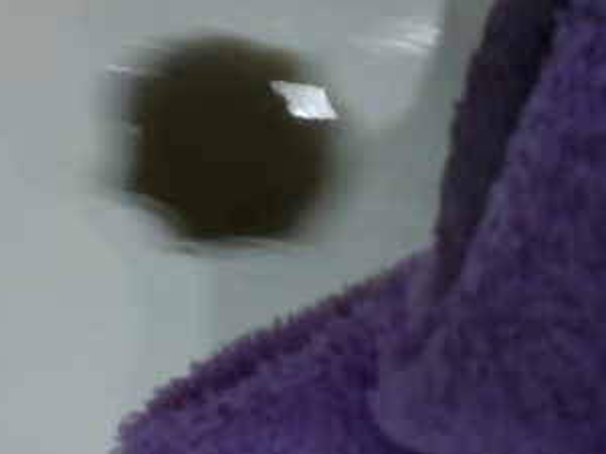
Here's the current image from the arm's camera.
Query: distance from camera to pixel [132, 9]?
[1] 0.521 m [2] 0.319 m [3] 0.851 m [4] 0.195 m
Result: [4] 0.195 m
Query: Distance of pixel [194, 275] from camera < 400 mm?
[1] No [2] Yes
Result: [2] Yes
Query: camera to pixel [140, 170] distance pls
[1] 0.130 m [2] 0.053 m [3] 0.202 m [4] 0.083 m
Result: [3] 0.202 m
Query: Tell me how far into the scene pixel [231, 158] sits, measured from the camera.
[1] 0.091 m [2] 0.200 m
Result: [2] 0.200 m
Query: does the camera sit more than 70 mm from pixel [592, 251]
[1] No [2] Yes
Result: [2] Yes
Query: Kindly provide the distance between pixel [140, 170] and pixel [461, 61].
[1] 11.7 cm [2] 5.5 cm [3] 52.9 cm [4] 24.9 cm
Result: [2] 5.5 cm
